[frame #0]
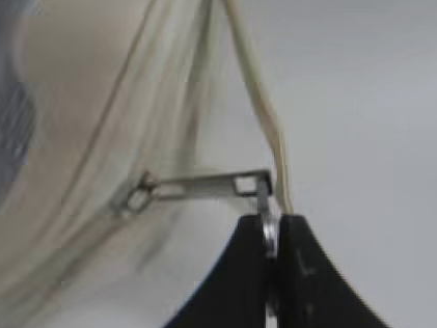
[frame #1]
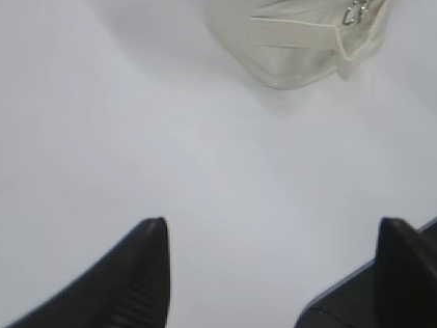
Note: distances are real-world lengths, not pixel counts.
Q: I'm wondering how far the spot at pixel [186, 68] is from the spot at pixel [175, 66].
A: Approx. 1.0 centimetres
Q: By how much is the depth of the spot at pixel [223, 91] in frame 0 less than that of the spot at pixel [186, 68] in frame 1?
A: 25.7 centimetres
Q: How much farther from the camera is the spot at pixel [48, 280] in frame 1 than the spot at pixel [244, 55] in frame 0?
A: 13.7 centimetres
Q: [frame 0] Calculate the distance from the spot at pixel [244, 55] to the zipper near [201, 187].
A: Approx. 6.7 centimetres
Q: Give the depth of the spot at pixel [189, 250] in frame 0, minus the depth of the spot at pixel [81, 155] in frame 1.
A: -21.1 centimetres
